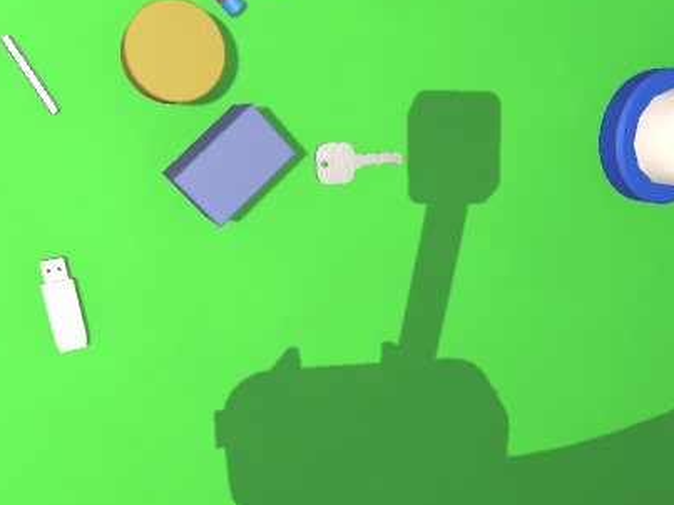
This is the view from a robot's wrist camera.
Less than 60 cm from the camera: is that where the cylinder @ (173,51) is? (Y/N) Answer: Y
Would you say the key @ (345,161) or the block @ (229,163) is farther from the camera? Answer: The farther one is the key.
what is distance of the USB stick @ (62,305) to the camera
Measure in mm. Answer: The depth is 387 mm.
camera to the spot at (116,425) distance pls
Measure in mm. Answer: The spot at (116,425) sits about 414 mm away.
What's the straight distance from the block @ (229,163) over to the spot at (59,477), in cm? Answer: Somewhere around 20.7 cm.
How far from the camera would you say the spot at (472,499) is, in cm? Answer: 50.7 cm or so.
